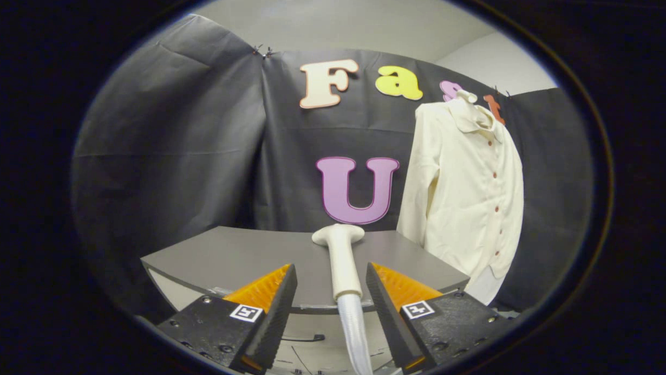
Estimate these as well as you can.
[request] Are the camera and the shirt at x=465, y=195 separated by more than 0.5 metres?
[reply] nope
[request] The desk at x=227, y=255 — depth? Answer in a sentence.
[reply] In camera coordinates, the desk at x=227, y=255 has a depth of 0.247 metres.
[request] Estimate depth: the garment steamer at x=343, y=261. Answer in a sentence.
[reply] The depth of the garment steamer at x=343, y=261 is 0.203 metres.
[request] need distance the point at x=322, y=312 to the shirt at x=465, y=195
Answer in a sentence.
[reply] The distance from the point at x=322, y=312 to the shirt at x=465, y=195 is 0.373 metres.
[request] is the point at x=386, y=198 more distant from the lens than the point at x=191, y=203
[reply] yep
[request] Straight-line distance, the desk at x=227, y=255 to the garment steamer at x=343, y=261? Answer in a sentence.
[reply] A string stretched from the desk at x=227, y=255 to the garment steamer at x=343, y=261 would measure 0.203 metres.
[request] Depth of the point at x=268, y=172 from the viewer? Answer in a sentence.
[reply] The photo places the point at x=268, y=172 at a depth of 0.639 metres.
[request] What's the range from the camera to the point at x=322, y=312? Answer in a sentence.
[reply] The distance from the camera to the point at x=322, y=312 comes out to 0.143 metres.
